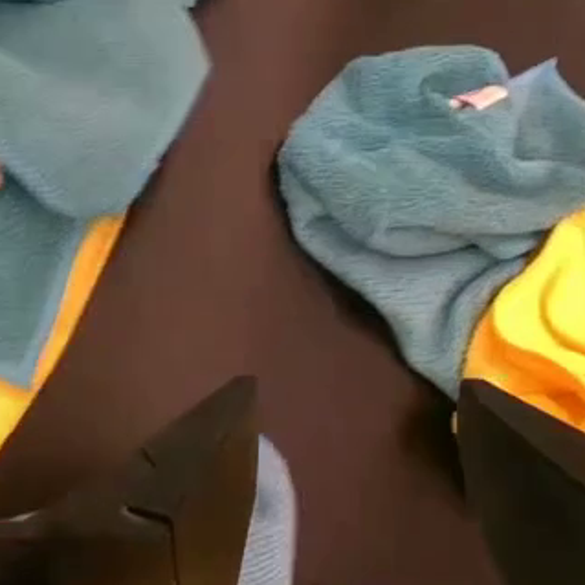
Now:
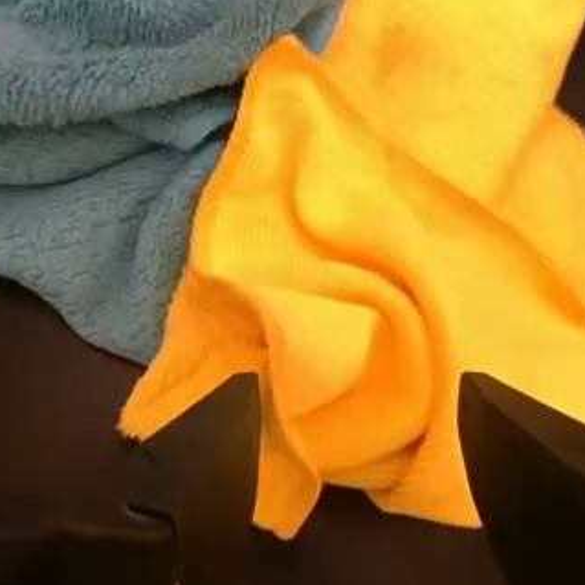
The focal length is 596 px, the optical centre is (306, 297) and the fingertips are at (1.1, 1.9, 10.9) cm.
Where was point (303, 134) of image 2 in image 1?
[563, 264]
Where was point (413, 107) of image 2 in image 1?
out of view
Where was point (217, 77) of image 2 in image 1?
[542, 226]
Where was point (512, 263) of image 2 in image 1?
out of view
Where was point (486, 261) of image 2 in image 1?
out of view
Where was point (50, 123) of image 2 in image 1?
[450, 232]
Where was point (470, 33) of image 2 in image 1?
out of view
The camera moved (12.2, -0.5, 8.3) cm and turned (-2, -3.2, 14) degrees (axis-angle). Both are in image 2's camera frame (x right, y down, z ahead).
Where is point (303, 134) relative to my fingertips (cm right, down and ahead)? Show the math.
Match in image 1: (563, 264)
Lens distortion: small
Without the rotation = (563, 264) rotated by (2, 3.2, -14) degrees = (586, 175)
Parallax in x = 586 − 303 = 283 px
Pixels from centre = 586 − 306 = 280 px
Depth = (focal length × move right − pixels from centre × move ahead) / parallax = (596 × 12.2 − 280 × 8.3) / 283 = (7271.2 − 2324) / 283 = 4947.2 / 283 = 17.5 cm
Right of the camera = (x − centre x) × depth / focal length = (303 − 306) × 17.5 / 596 = -0.1 cm
Down from the camera = (y − centre y) × depth / focal length = (134 − 297) × 17.5 / 596 = -4.8 cm
From the fingertips = (right, down, depth) − fingertips = (-0.1, -4.8, 17.5) − (1.1, 1.9, 10.9) = (-1.2, -6.7, 6.6) cm
Between the fingers? no
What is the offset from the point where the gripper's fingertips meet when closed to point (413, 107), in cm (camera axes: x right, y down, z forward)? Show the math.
Match in image 1: out of view, so can't triangulate
Estimated depth ≈ 19.9 cm
Right of the camera = (x − centre x) × depth / focal length = (413 − 306) × 19.9 / 596 = 3.6 cm
Down from the camera = (y − centre y) × depth / focal length = (107 − 297) × 19.9 / 596 = -6.3 cm
From the fingertips = (right, down, depth) − fingertips = (3.6, -6.3, 19.9) − (1.1, 1.9, 10.9) = (2.5, -8.2, 9.0) cm
Between the fingers? no
